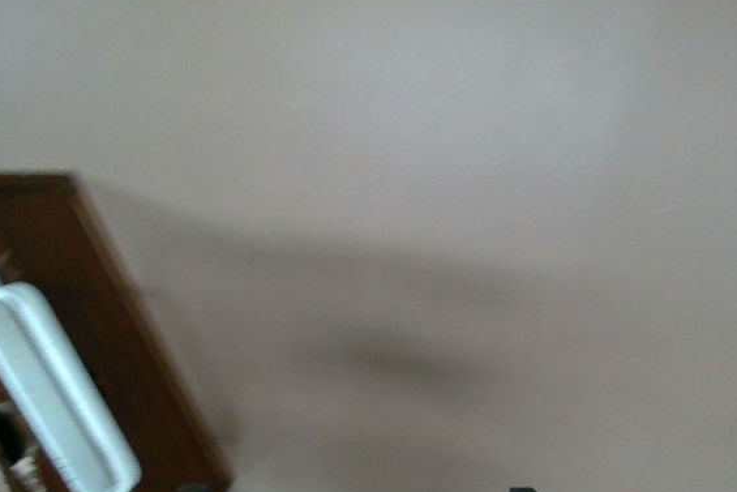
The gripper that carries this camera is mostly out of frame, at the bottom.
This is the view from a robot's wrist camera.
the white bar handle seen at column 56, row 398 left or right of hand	left
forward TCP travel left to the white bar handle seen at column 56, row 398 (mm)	205
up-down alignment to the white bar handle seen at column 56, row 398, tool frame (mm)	down by 50
